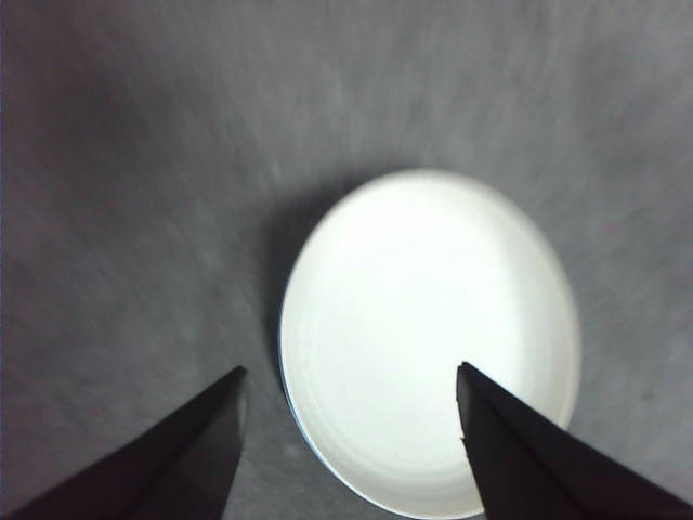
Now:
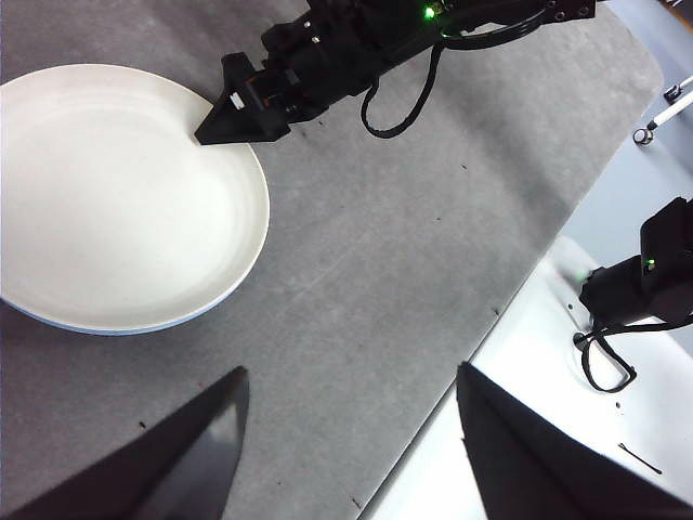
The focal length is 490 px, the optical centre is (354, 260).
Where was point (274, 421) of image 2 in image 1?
out of view
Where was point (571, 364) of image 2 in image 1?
out of view
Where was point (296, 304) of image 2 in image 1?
out of view
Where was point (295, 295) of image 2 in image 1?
out of view
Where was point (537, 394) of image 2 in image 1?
out of view
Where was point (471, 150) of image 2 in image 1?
[666, 367]
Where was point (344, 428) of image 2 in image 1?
out of view
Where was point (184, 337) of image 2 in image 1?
out of view
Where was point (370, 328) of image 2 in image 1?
out of view
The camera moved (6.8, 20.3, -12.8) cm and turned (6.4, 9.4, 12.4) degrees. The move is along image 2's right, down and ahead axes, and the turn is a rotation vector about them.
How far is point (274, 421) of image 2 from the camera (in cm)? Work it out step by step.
Same point in image 1: out of view, so can't triangulate
Depth: about 35.3 cm
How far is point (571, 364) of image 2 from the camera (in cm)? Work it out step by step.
Same point in image 1: out of view, so can't triangulate
Depth: about 48.6 cm
